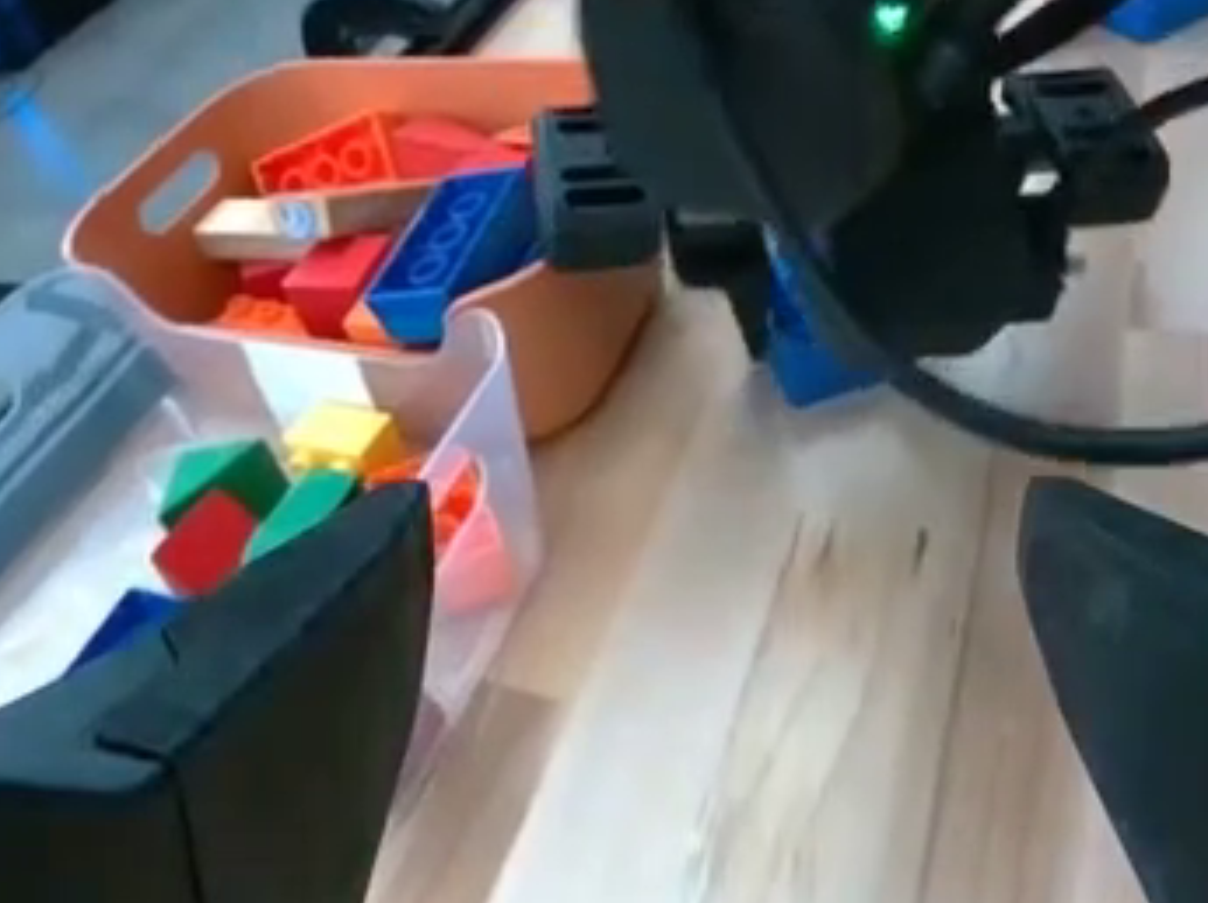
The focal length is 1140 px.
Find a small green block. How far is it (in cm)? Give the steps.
Location: (232, 467)
Endpoints: (166, 488), (281, 475)
Apparent size = √((281 - 166)² + (488 - 475)²) = 116 px
Physical size ≈ 3.6 cm
Depth = focal length × physical size / apparent size = 1140 × 3.6 / 116 = 35.4 cm
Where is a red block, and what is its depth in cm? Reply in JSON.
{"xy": [334, 274], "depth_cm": 39.4}
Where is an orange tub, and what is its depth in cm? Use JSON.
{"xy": [575, 313], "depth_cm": 37.4}
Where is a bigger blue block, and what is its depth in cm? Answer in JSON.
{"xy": [474, 229], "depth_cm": 37.2}
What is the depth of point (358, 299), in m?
0.385
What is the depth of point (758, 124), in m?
0.212
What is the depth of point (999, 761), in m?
0.277
